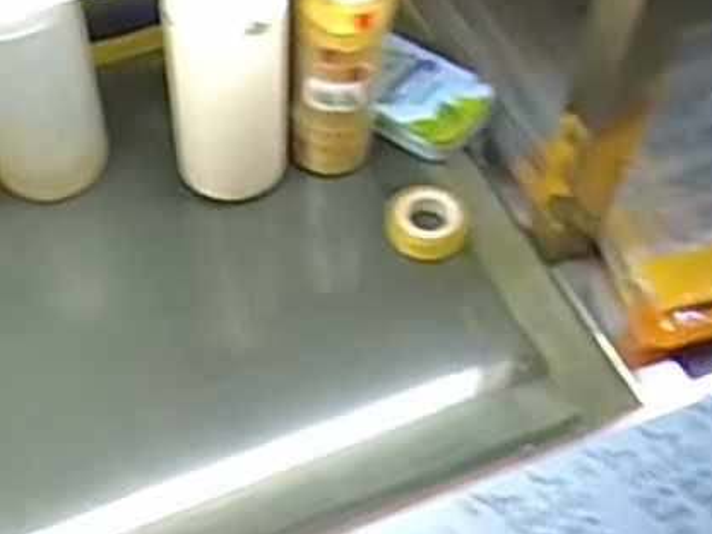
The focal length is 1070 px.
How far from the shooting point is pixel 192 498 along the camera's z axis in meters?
0.548

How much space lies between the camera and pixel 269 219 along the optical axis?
0.699 m

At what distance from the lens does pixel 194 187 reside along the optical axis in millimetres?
655

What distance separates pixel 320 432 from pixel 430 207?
0.512 ft

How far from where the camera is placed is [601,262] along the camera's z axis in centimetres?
63.2

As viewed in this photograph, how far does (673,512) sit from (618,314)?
118 mm

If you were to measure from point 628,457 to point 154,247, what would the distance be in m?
0.311

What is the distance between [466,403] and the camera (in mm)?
583

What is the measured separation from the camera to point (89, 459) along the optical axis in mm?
558

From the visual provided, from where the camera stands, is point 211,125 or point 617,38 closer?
point 617,38

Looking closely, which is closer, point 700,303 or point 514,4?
point 700,303

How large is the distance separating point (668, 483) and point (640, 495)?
0.049 feet

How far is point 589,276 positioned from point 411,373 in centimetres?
12.0

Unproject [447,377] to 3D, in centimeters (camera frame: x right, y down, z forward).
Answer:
(4.9, 6.0, 59.3)

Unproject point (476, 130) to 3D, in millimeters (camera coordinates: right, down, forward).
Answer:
(73, -84, 692)

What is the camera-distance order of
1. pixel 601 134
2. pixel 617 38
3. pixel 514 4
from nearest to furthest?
pixel 617 38
pixel 601 134
pixel 514 4

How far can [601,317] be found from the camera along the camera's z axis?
62.2cm

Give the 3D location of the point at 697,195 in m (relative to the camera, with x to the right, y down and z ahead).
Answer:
(0.196, -0.040, 0.665)

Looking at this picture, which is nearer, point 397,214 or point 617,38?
point 617,38

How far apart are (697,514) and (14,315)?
0.430 metres

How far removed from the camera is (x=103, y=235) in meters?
0.682

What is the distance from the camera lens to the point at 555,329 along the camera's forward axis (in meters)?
0.618

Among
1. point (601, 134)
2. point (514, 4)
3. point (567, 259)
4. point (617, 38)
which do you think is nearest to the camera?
point (617, 38)
